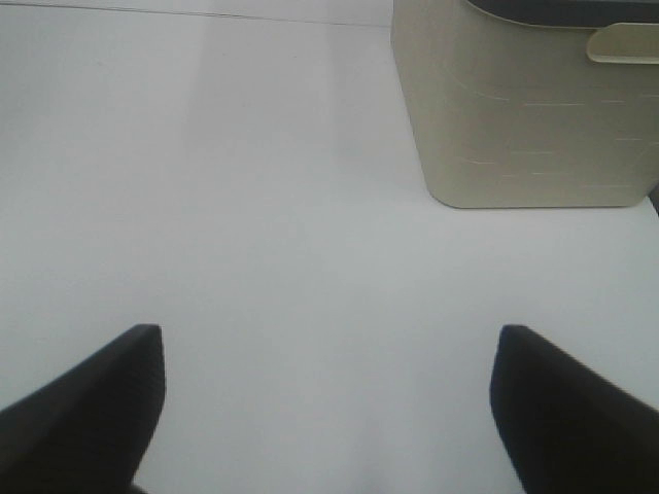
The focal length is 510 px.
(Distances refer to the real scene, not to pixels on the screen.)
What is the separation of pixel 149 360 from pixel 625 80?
39.0 centimetres

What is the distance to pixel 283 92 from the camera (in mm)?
583

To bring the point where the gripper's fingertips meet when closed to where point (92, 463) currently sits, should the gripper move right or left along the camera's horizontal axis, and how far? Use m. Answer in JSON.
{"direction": "left", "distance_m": 0.039}

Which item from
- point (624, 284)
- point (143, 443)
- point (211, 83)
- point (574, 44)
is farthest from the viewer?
point (211, 83)

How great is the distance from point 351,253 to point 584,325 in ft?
0.646

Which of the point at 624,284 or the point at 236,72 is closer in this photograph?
the point at 624,284

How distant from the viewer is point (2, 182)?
18.34 inches

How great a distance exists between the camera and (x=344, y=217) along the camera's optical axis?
0.472 metres

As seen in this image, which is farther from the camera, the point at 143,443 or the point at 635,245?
the point at 635,245

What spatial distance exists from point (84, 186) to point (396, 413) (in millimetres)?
335

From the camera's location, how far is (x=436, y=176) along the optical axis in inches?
18.78

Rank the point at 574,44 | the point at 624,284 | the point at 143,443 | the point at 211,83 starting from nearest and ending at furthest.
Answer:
the point at 143,443
the point at 574,44
the point at 624,284
the point at 211,83

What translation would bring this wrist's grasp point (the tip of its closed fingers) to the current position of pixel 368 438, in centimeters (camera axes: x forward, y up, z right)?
(23.0, -11.1, 2.6)

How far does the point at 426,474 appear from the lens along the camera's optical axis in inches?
13.39

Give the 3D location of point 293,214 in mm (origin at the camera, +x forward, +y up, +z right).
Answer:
(469, 14, -33)

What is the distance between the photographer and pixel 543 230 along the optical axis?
0.481m

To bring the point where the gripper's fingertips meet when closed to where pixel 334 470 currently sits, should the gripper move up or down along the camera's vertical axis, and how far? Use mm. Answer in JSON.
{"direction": "down", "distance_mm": 125}

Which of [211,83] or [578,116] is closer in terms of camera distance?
[578,116]

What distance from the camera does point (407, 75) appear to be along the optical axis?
0.570 m

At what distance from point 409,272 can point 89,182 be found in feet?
0.985

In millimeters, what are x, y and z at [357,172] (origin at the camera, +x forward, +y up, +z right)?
(511, 57, 28)

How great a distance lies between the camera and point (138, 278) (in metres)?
0.414

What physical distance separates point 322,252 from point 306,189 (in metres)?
0.076

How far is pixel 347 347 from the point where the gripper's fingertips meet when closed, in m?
0.277

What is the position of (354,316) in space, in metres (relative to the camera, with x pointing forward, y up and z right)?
(0.408, -0.069, 0.020)

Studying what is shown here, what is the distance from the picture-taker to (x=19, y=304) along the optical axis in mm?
392

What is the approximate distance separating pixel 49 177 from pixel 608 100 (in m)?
0.474
